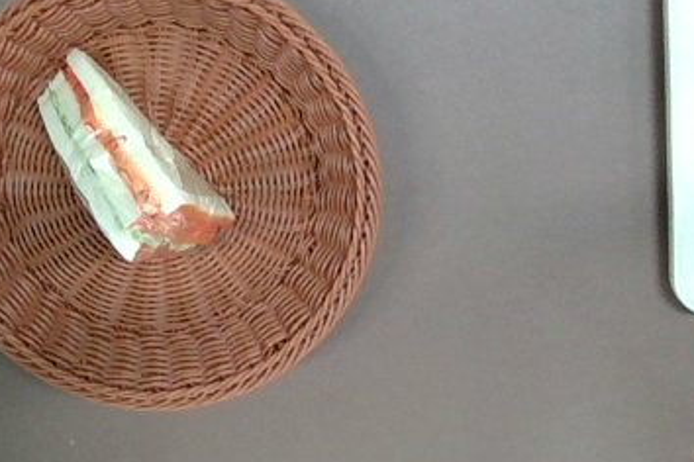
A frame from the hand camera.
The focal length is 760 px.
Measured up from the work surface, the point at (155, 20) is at 1.5 centimetres.
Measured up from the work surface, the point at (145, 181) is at 11.1 centimetres.
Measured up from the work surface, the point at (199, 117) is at 1.6 centimetres.
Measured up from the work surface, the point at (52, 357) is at 4.4 centimetres.
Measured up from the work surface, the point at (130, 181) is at 11.0 centimetres.
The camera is 53.5 centimetres above the work surface.
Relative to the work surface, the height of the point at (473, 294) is 0.0 centimetres.
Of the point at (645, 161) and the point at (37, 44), the point at (645, 161) is lower.
